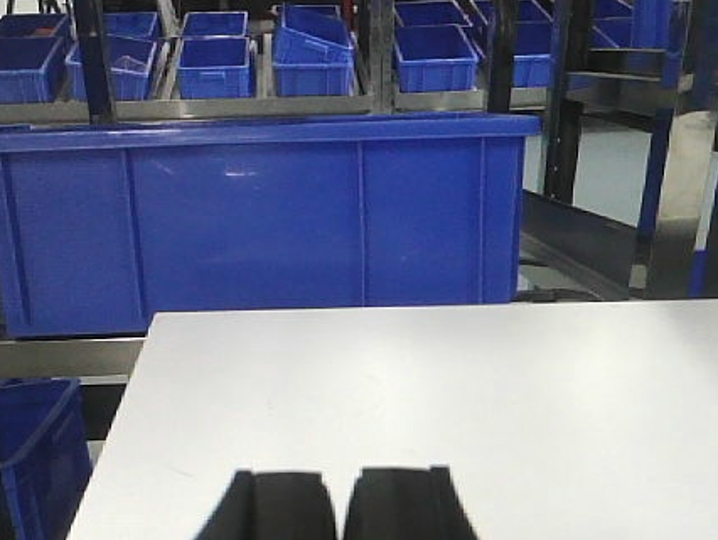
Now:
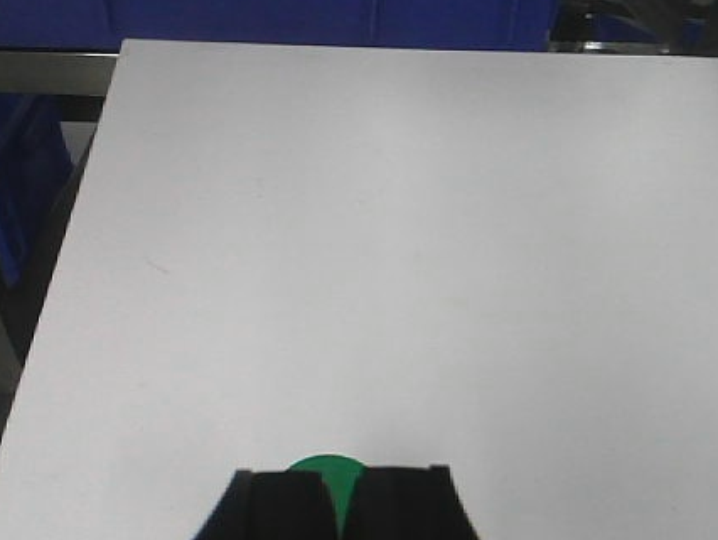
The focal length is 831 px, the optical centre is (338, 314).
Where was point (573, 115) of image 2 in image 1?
[538, 346]
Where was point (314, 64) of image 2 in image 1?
[314, 322]
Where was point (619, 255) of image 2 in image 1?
[591, 445]
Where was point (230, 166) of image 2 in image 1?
[244, 396]
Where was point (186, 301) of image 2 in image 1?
[205, 498]
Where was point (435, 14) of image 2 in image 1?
[415, 286]
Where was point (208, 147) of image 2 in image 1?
[225, 384]
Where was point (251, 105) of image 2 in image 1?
[262, 352]
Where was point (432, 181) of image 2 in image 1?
[420, 398]
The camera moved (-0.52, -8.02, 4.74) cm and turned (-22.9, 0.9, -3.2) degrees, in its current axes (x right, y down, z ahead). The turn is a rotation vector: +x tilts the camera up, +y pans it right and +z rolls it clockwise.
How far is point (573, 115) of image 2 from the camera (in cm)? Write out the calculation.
Same point in image 1: (538, 346)
Lens distortion: small
Without the rotation = (538, 346) rotated by (22.9, -0.9, 3.2) degrees = (544, 13)
Parallax in y = 13 - 115 = -102 px
Pixels from centre = 13 - 314 = -301 px
Depth = (focal length * move down - pixels from centre * move ahead) / parallax = (831 * (-8.02) - (-301) * 4.74) / (-102) = (-6664.62 - (-1426.74)) / (-102) = -5237.88 / (-102) = 51.4 cm
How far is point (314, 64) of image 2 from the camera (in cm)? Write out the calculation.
Same point in image 1: (314, 322)
Lens distortion: small
Without the rotation = (314, 322) rotated by (22.9, -0.9, 3.2) degrees = (308, -29)
Parallax in y = -29 - 64 = -93 px
Pixels from centre = -29 - 314 = -343 px
Depth = (focal length * move down - pixels from centre * move ahead) / parallax = (831 * (-8.02) - (-343) * 4.74) / (-93) = (-6664.62 - (-1625.82)) / (-93) = -5038.8 / (-93) = 54.2 cm
